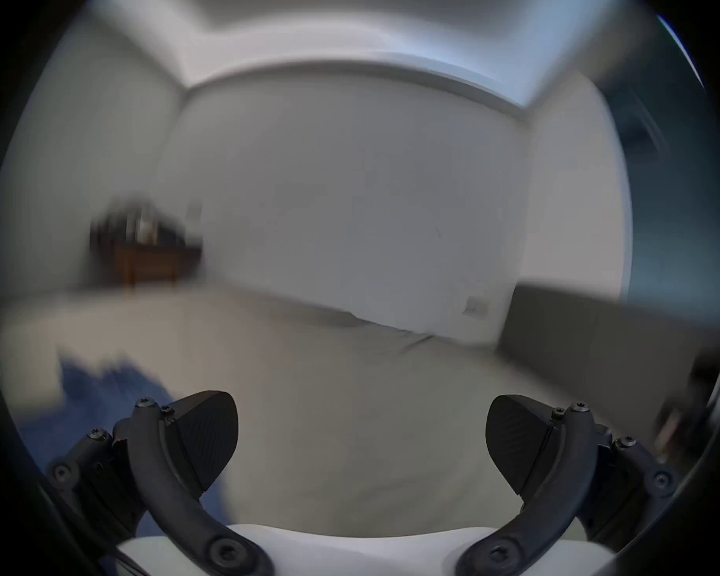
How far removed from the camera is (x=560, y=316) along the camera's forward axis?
2.740 ft

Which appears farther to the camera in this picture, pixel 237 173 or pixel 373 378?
pixel 237 173

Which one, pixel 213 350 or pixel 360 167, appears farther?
pixel 360 167

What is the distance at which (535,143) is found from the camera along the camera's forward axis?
1.087 meters

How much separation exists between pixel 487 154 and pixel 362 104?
3.200ft

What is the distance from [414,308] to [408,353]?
0.479 meters

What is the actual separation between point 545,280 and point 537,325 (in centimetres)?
28.5

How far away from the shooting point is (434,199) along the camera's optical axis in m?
1.293

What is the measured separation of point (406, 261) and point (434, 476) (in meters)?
1.172

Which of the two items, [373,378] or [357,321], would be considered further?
[357,321]

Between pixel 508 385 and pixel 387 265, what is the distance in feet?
3.090

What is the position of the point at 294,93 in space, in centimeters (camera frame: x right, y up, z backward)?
(-53.4, 154.3, -127.7)

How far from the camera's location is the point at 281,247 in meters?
1.382

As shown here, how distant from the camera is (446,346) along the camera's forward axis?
3.718 feet

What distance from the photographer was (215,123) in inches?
52.24

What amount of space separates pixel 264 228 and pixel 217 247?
1.363ft

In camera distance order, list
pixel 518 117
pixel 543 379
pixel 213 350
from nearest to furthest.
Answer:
pixel 213 350
pixel 543 379
pixel 518 117

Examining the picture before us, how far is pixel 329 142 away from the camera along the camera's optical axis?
4.272 feet

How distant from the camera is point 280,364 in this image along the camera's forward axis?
60.2 cm

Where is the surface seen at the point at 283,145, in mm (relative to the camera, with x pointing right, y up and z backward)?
(-552, 1018, -1320)

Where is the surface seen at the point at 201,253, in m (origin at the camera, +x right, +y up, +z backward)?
(-1.215, 0.263, -1.421)

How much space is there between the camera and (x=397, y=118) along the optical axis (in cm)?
125.5

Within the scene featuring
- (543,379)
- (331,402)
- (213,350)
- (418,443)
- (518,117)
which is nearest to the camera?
(418,443)
